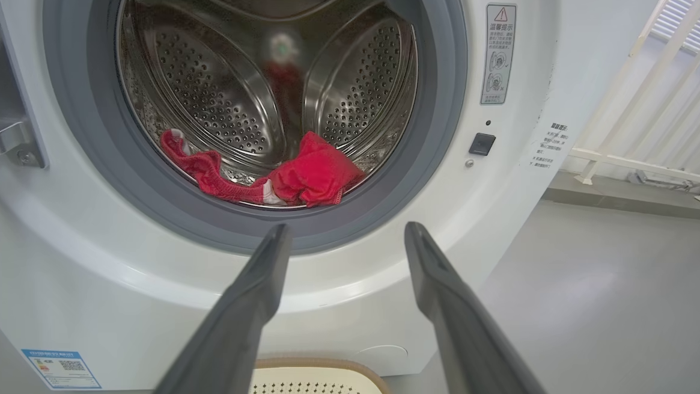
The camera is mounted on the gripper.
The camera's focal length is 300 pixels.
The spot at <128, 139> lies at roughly 0.261 metres from the camera.
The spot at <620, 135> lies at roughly 1.401 metres from the camera.
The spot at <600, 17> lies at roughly 0.218 metres from the camera.
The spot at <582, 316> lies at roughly 0.776 metres from the camera.
